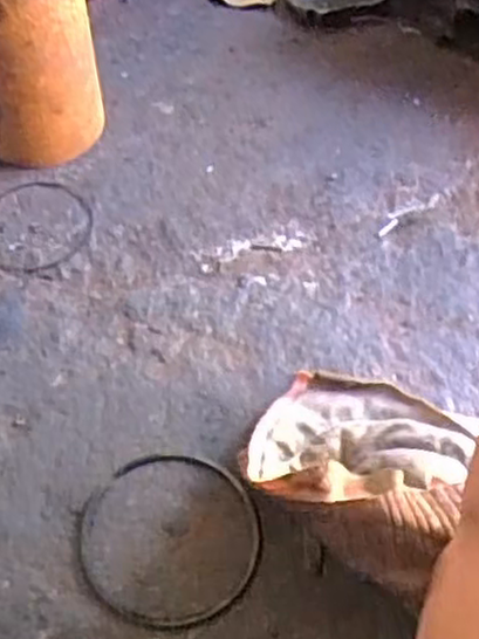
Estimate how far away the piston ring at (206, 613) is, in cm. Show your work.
Edge pixels: (74, 541), (264, 541)
Real size ~ 10.5 cm
Apparent size = 264 - 74 = 190 px
Focal length ~ 840 px
Depth = focal length * real size / apparent size = 840 * 10.5 / 190 = 46.4 cm
